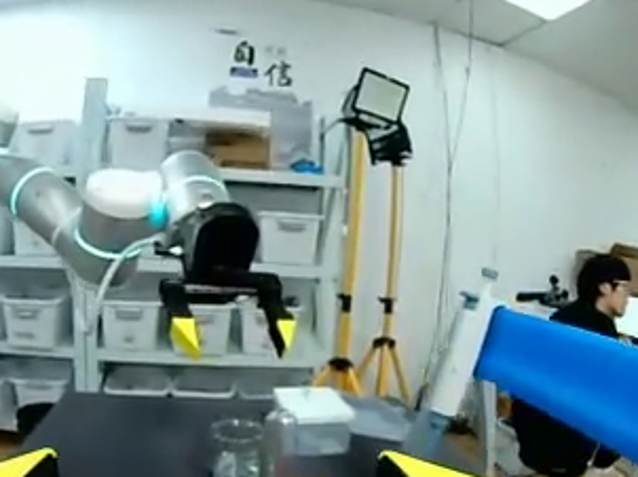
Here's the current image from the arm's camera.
Of the point at [465, 444] and the point at [216, 281], the more distant from the viewpoint is the point at [465, 444].
In this photo, of the point at [317, 435] and the point at [410, 43], the one closer to the camera is the point at [317, 435].
The point at [396, 199] appears at a camera distance of 7.3 ft.
